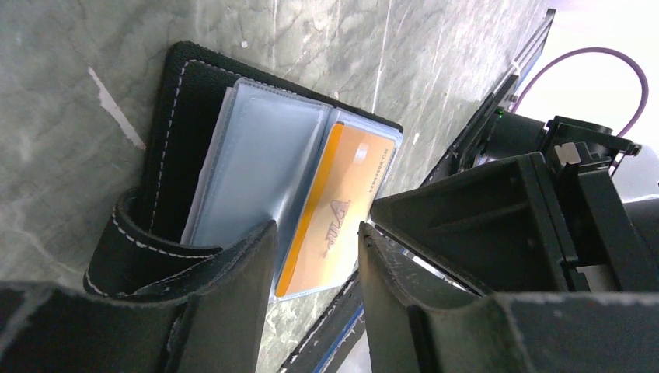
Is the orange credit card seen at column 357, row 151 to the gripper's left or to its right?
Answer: I'd say right.
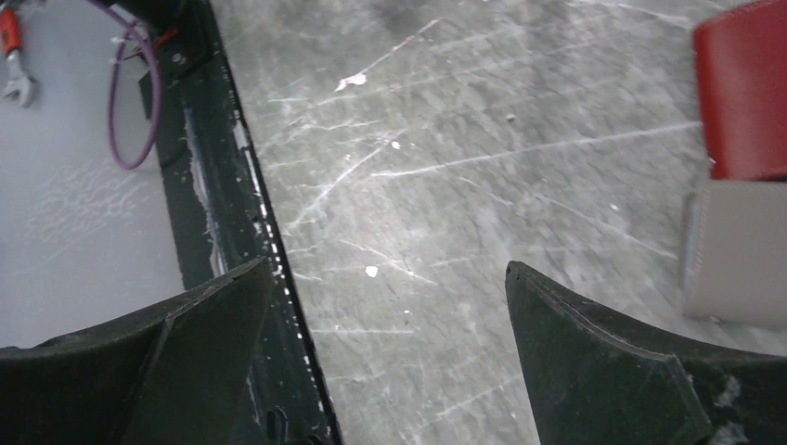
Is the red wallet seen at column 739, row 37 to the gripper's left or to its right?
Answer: I'd say right.
